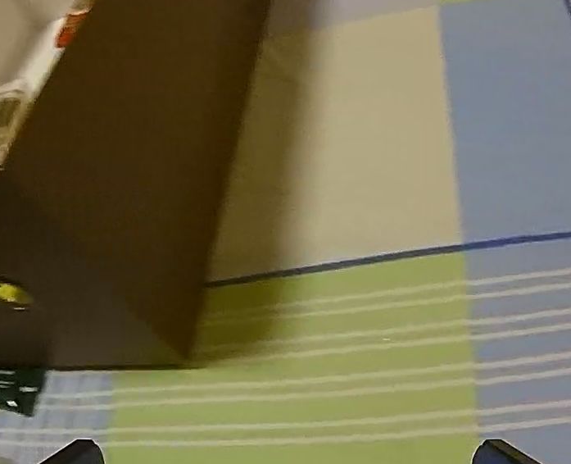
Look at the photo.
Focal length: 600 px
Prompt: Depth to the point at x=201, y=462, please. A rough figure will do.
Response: It's 211 millimeters away.

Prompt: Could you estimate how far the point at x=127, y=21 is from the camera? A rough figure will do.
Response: Estimated at 221 millimeters.

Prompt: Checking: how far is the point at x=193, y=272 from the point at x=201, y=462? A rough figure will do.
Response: roughly 78 millimeters

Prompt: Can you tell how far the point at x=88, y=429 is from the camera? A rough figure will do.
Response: Its depth is about 237 millimeters.

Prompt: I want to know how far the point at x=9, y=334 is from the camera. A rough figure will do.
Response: About 235 millimeters.

